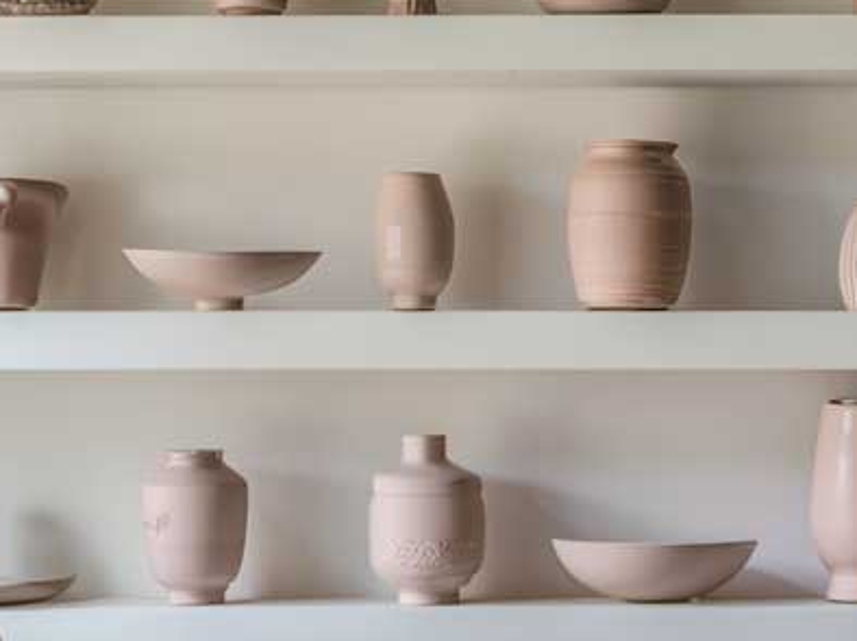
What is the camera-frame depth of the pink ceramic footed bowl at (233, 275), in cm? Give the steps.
Edge pixels: (122, 254), (320, 256)
Real span across the view ≈ 31.5 cm
Span in pixels = sqrt((320 - 122)^2 + (256 - 254)^2) = 198 px
Focal length ≈ 2500 px
Depth = focal length * real span / span in pixels = 2500 * 31.5 / 198 = 397.7 cm
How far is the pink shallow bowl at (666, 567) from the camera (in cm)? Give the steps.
Edge pixels: (553, 554), (752, 558)
Real span across the view ≈ 31.6 cm
Span in pixels = sqrt((752 - 553)^2 + (558 - 554)^2) = 199 px
Depth = focal length * real span / span in pixels = 2500 * 31.6 / 199 = 397.0 cm
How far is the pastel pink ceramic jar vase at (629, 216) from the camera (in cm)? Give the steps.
Edge pixels: (629, 139), (629, 312)
Real span across the view ≈ 27.3 cm
Span in pixels = 312 - 139 = 173 px
Depth = focal length * real span / span in pixels = 2500 * 27.3 / 173 = 394.5 cm
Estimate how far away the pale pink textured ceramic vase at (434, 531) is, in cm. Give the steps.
Edge pixels: (426, 435), (426, 606)
Real span across the view ≈ 27.3 cm
Span in pixels = 606 - 435 = 171 px
Depth = focal length * real span / span in pixels = 2500 * 27.3 / 171 = 399.1 cm
